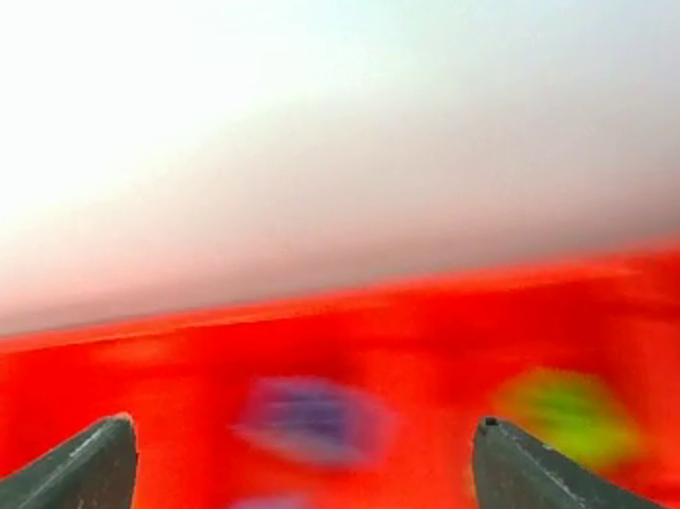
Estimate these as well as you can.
Input: Ranking pixel (152, 2) and pixel (72, 168) by distance from the camera, which comes out farther? Use a full sentence.
Output: Measured from the camera, the farther of pixel (152, 2) and pixel (72, 168) is pixel (72, 168).
Input: Estimate the distance from the camera to pixel (152, 156). (in centimetres) No need to be exact. Tell me briefly.
Output: The z-distance from the camera to pixel (152, 156) is 39 cm.
Input: distance pixel (152, 156) and pixel (478, 68)
(in centimetres) No need to be exact. Tell me briefly.
Output: The distance of pixel (152, 156) from pixel (478, 68) is about 16 cm.
